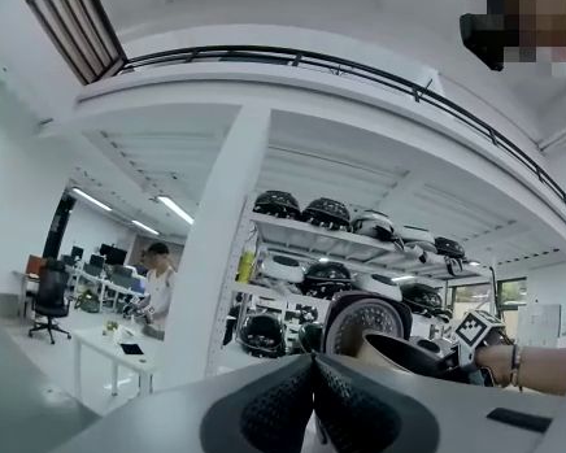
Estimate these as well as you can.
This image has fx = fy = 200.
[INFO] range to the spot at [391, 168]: 1.93 meters.
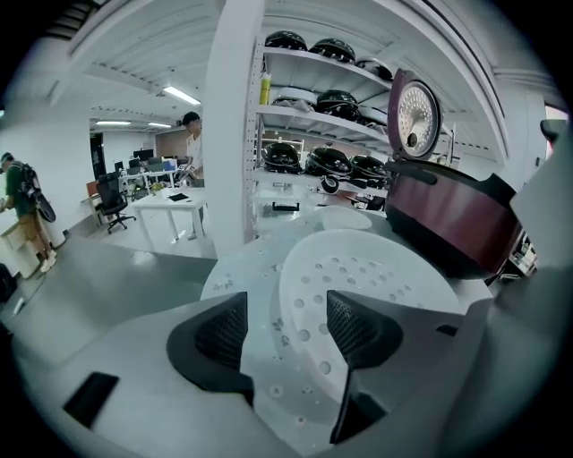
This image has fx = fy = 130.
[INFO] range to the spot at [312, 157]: 1.08 meters.
